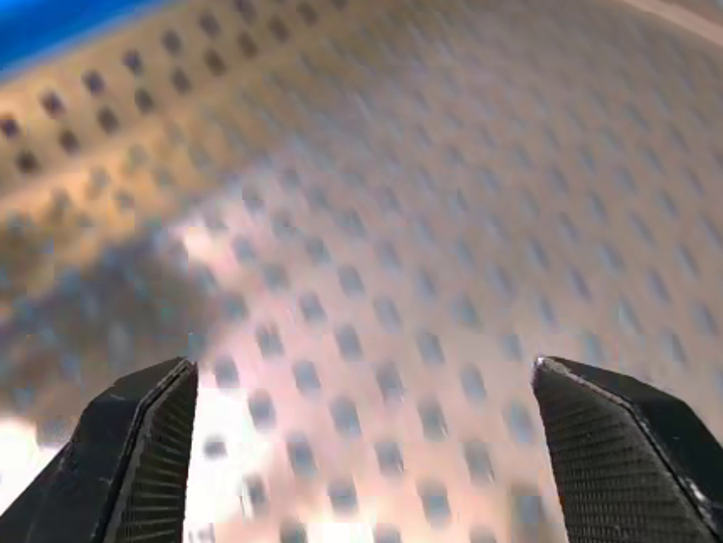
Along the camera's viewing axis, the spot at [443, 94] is 24 cm out.
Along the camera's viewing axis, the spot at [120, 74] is 22 cm out.
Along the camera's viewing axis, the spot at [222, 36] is 24 cm out.
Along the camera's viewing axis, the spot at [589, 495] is 9 cm out.
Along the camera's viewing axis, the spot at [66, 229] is 19 cm out.
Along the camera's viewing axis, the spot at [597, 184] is 21 cm out.
